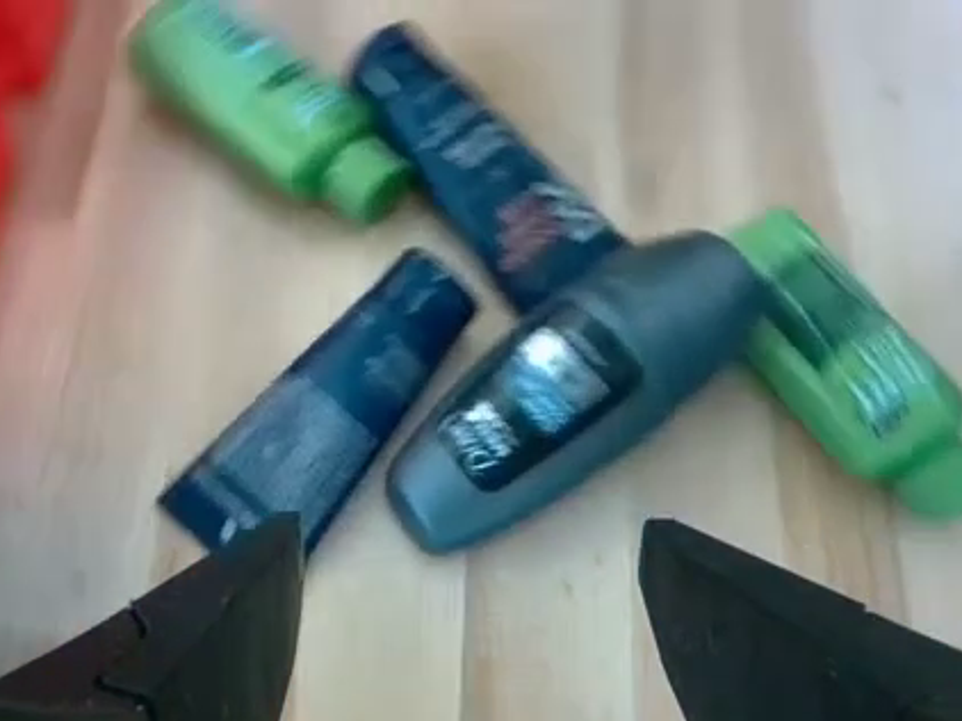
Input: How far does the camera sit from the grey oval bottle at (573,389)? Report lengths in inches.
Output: 7.4 inches
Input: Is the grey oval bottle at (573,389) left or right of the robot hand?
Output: Right
